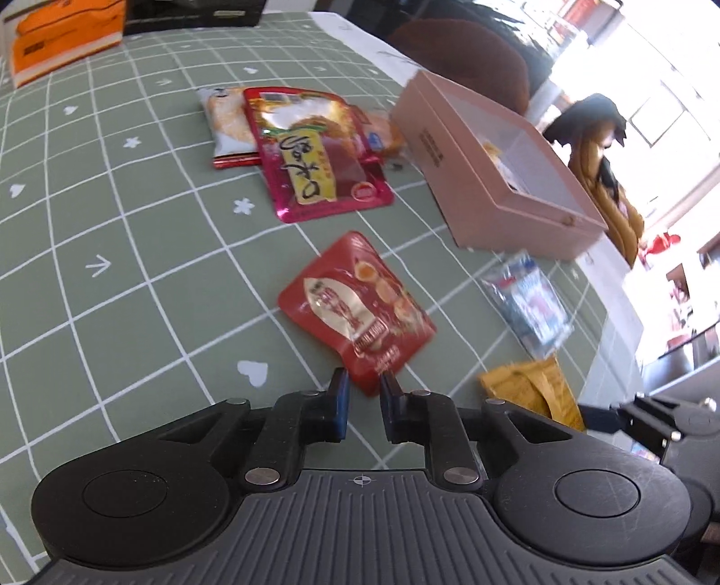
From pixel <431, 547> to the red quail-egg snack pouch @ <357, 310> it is 5.6 in.
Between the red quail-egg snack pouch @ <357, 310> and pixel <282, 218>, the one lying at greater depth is pixel <282, 218>.
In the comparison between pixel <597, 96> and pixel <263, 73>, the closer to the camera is pixel <263, 73>.
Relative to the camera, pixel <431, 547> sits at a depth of 1.6 in.
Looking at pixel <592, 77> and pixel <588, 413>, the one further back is pixel <592, 77>.
